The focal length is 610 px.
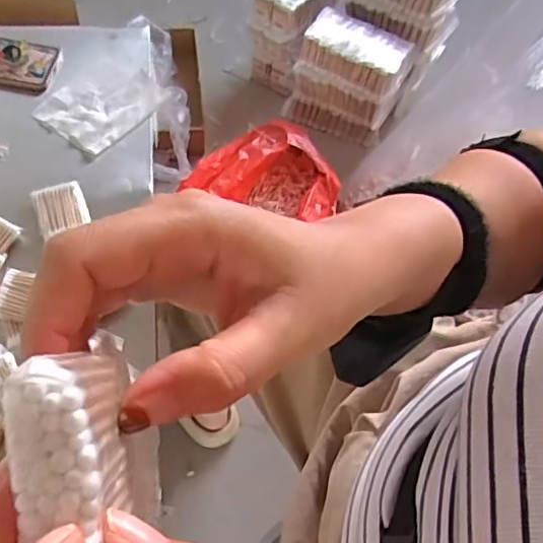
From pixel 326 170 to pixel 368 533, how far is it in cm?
91.7

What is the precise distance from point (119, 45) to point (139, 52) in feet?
0.113

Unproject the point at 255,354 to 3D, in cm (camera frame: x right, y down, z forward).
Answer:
(-0.5, 2.6, 18.7)

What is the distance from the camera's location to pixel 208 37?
1537mm

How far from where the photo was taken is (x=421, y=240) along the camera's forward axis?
0.889 feet

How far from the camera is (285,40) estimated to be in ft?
4.320

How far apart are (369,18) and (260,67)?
270mm

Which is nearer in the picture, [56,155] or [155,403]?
[155,403]

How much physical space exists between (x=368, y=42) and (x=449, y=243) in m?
1.073

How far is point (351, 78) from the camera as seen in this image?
1.248 metres

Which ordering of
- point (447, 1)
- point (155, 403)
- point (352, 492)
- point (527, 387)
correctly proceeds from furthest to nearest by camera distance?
point (447, 1)
point (352, 492)
point (527, 387)
point (155, 403)

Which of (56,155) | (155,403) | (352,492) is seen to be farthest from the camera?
(56,155)

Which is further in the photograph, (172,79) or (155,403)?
(172,79)

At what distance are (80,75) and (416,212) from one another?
0.680 m

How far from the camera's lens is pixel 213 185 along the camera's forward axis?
1.202m

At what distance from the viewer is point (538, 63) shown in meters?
0.953

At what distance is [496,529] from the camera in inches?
9.15

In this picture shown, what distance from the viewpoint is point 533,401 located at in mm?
238

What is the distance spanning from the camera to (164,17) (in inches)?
65.43

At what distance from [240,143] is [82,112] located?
465 mm

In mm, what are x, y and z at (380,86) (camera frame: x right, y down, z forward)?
(209, -359, 1234)

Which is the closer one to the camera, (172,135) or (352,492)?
(352,492)

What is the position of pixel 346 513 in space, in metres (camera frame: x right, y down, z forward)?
(0.053, 0.175, 0.433)
